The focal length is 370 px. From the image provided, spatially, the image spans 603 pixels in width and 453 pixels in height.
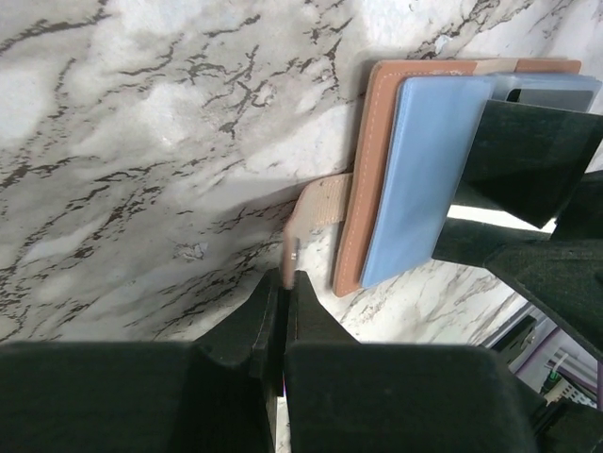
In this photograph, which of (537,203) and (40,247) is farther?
(537,203)

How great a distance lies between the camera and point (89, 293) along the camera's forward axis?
110 millimetres

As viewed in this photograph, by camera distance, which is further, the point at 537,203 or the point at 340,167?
the point at 537,203

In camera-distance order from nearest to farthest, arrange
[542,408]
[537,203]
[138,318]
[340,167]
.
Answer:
[138,318] < [340,167] < [537,203] < [542,408]

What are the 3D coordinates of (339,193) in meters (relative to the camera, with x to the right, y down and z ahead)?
(0.014, -0.015, 0.148)

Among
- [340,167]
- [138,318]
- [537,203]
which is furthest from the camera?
[537,203]

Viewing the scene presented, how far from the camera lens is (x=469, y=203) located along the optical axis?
18.2 cm

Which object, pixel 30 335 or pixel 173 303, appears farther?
pixel 173 303

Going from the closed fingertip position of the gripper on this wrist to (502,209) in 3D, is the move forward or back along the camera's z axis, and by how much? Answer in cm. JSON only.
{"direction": "forward", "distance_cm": 3.0}

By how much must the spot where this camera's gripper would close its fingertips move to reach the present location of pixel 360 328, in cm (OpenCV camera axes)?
(3.9, 3.8, 6.7)

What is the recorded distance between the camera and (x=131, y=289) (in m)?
0.118

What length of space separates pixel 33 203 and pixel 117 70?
39mm

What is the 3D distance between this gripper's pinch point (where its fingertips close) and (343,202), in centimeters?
3.8

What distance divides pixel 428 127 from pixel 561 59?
10.9cm

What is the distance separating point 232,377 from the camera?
44mm

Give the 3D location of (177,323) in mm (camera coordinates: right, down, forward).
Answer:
(-47, 34, 135)

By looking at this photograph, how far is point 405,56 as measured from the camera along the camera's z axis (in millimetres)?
137

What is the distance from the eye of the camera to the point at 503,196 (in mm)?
175

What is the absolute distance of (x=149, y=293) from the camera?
0.401ft

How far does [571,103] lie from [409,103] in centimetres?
10.5

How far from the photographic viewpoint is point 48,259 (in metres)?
0.099

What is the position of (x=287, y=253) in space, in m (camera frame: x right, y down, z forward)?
(-0.007, 0.009, 0.145)

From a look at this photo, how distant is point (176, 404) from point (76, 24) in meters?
0.085

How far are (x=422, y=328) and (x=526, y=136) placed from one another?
0.158 m

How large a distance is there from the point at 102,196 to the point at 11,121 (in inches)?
1.01

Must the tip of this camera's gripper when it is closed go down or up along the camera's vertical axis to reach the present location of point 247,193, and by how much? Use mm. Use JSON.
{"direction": "up", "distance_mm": 31}

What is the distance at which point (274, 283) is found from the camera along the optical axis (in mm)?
122
